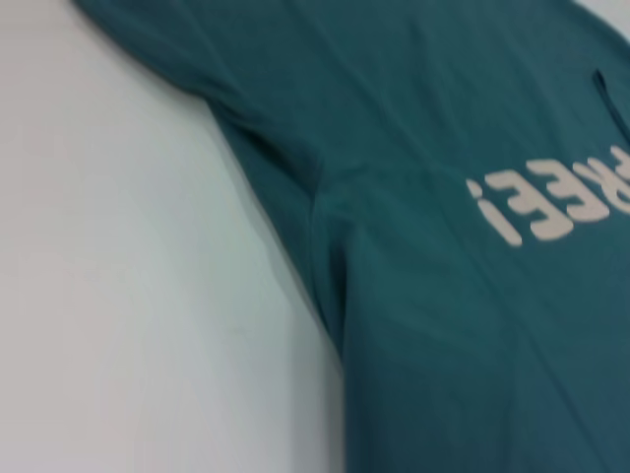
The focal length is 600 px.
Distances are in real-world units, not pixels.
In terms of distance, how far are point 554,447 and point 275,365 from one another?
0.11m

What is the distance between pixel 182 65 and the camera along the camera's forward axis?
1.128 feet

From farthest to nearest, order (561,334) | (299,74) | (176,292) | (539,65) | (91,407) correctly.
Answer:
(539,65) > (299,74) > (561,334) > (176,292) > (91,407)

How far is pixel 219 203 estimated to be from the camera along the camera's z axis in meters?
0.28

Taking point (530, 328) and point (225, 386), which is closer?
point (225, 386)

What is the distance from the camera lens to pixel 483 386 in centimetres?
24.6

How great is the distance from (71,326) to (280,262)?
9.0 cm

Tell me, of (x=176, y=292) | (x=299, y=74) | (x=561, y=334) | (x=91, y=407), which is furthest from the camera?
(x=299, y=74)

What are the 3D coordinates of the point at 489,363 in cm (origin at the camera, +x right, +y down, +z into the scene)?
(7.7, 5.2, 25.6)

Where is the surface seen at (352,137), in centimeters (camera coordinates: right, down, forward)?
(2.5, -5.9, 34.4)

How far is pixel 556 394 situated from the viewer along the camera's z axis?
0.26 m

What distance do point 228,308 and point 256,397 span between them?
0.131 feet

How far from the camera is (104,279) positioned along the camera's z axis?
237mm

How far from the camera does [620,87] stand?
1.645 ft

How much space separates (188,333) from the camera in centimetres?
23.1

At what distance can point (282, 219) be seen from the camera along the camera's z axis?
0.923ft

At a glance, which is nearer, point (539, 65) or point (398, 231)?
point (398, 231)

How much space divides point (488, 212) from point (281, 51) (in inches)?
6.60

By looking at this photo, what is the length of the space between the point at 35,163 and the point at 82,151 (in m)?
0.02

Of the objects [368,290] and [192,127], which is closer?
[368,290]

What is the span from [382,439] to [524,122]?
277 millimetres

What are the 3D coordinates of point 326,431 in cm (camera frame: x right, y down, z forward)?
(0.7, 7.0, 22.0)

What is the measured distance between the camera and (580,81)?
1.604 ft
